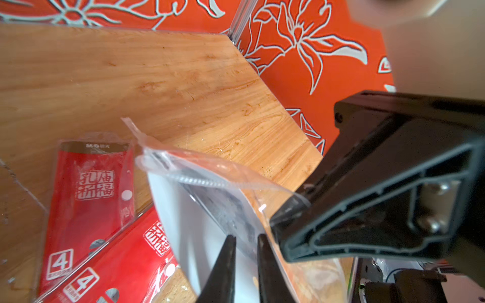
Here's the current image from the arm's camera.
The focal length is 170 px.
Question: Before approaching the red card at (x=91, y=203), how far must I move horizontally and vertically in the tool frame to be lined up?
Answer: Left: 0.190 m, then down: 0.065 m.

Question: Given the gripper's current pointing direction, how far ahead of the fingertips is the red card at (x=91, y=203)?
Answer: 0.095 m.

